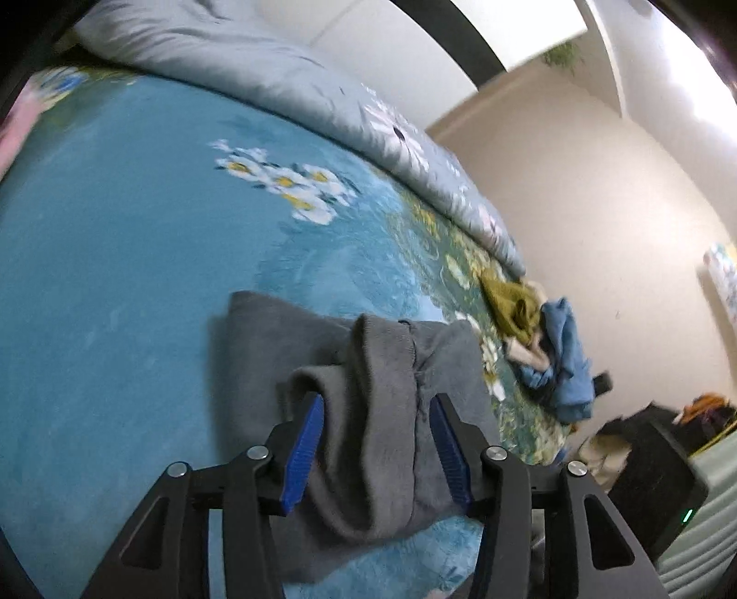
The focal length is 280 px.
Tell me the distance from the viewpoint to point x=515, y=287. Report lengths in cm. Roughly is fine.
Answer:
63 centimeters from the camera.
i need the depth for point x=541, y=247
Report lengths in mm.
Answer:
2104 millimeters.
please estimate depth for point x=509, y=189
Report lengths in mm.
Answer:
I'd estimate 2363 millimeters.
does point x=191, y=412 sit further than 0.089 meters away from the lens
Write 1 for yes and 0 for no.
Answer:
1
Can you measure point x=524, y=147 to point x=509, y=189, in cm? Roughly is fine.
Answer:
That's roughly 57 centimeters.
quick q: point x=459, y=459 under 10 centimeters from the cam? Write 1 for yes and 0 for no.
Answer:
1
